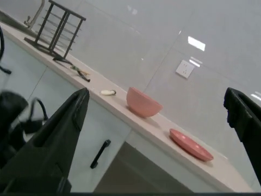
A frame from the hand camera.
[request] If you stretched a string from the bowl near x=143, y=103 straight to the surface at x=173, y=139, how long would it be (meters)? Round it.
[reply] 0.15 m
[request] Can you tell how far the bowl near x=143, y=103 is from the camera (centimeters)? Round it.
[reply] 59 cm
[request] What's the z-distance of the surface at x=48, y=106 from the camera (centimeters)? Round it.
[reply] 64 cm
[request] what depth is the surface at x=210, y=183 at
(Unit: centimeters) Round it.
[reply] 43 cm
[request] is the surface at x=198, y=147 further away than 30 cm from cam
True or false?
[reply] true
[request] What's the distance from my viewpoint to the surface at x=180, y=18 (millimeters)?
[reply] 1074 mm
